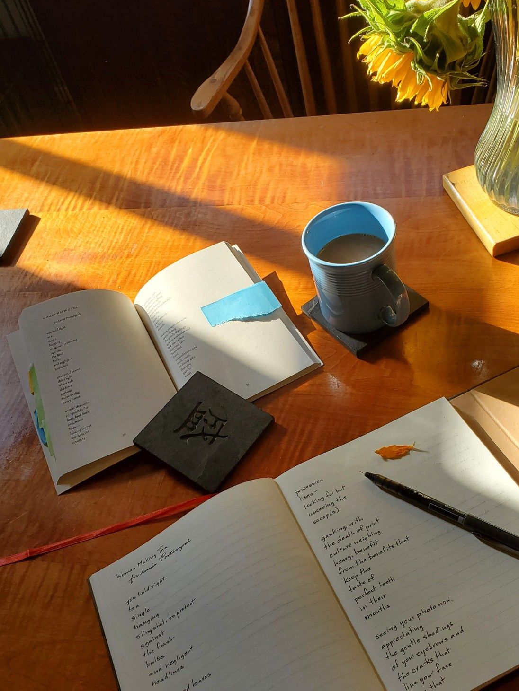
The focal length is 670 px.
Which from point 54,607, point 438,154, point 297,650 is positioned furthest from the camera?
point 438,154

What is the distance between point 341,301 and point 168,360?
0.21 m

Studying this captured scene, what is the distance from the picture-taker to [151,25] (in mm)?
2035

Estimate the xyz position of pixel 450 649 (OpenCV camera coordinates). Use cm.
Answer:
(14, 23, 49)

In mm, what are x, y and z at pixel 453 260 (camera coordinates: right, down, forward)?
(229, -99, 788)

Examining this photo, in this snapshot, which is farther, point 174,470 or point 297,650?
point 174,470

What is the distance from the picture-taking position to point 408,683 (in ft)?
1.57

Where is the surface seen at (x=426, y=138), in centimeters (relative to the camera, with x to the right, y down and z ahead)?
(23, -29, 95)

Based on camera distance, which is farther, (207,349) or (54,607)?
(207,349)

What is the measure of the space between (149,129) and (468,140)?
0.50 m

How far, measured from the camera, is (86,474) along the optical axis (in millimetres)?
685

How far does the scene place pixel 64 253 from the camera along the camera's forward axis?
935 millimetres

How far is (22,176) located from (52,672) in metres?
0.78

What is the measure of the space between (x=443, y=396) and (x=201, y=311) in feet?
0.98

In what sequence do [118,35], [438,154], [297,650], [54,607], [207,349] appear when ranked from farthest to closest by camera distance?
[118,35] > [438,154] > [207,349] > [54,607] > [297,650]

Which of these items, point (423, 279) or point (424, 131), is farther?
point (424, 131)

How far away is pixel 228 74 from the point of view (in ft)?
3.60

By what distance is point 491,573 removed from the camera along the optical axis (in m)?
0.52

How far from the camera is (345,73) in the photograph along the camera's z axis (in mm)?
1438

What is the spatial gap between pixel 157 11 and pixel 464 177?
1.48 metres

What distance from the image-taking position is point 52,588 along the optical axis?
24.0 inches

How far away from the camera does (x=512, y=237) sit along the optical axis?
75 centimetres

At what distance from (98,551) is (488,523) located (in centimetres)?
35
